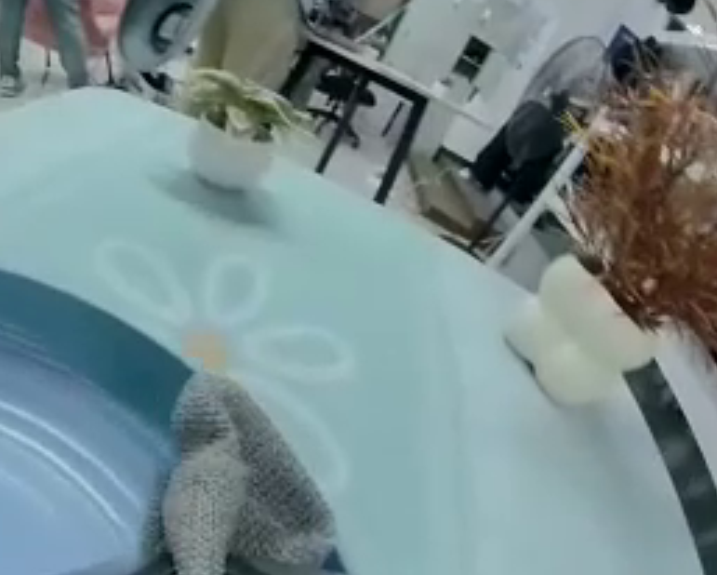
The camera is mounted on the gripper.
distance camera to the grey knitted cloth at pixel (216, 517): 9.0 centimeters
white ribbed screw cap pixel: white ribbed screw cap not found
